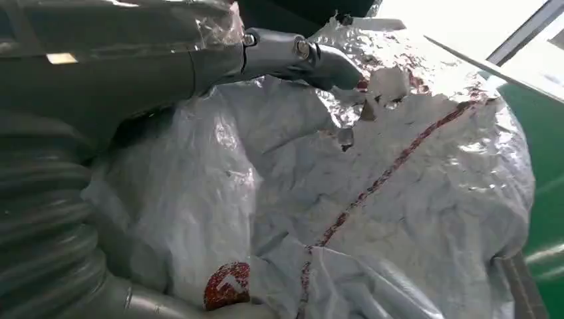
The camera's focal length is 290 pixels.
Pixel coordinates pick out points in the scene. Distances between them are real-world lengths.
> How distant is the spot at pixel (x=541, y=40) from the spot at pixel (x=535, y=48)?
4.8 centimetres
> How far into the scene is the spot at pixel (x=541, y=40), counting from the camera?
152.5 centimetres
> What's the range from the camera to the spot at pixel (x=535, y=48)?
156.2 centimetres
